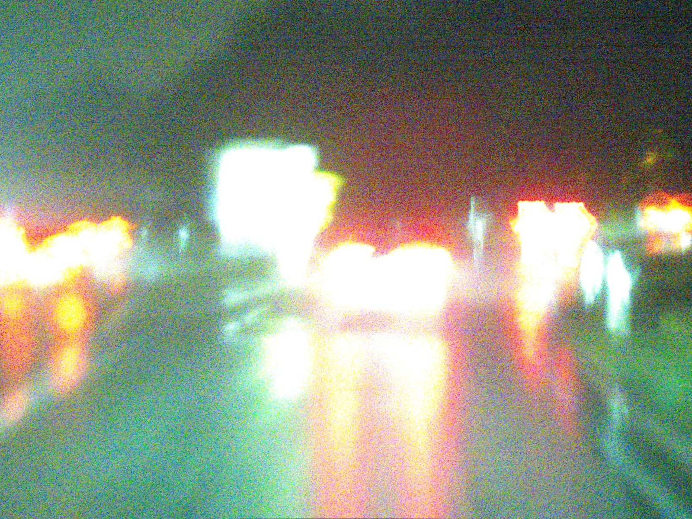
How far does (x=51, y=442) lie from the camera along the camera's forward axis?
9909 millimetres

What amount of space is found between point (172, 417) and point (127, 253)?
4801 cm

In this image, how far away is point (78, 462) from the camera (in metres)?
9.19

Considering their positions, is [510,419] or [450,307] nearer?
[510,419]

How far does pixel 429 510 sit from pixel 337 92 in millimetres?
34672

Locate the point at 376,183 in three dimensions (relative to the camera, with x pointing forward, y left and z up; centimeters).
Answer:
(4227, -88, 215)

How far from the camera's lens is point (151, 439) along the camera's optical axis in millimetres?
10124

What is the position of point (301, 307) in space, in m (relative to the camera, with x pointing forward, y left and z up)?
(42.14, 1.27, -1.36)

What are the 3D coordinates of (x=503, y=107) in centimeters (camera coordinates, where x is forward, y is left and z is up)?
(7251, -770, 741)

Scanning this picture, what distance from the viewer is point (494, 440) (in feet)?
34.1

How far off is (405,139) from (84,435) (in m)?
32.4

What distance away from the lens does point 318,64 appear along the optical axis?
41.8 m

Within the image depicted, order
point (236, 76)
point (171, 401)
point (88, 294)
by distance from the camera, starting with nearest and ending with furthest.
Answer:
point (171, 401) → point (88, 294) → point (236, 76)

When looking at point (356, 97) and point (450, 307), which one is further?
point (356, 97)

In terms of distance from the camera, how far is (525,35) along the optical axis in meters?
68.6

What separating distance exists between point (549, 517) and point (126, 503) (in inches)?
88.2

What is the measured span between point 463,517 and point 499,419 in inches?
158

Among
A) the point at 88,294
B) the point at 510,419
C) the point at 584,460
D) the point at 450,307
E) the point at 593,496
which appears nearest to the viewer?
the point at 593,496

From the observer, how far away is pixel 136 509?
7784 millimetres

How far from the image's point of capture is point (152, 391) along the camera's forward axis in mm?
13020

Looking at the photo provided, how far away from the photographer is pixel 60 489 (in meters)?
8.25

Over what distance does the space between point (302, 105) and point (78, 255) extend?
12.3 m

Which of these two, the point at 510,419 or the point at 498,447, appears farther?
the point at 510,419
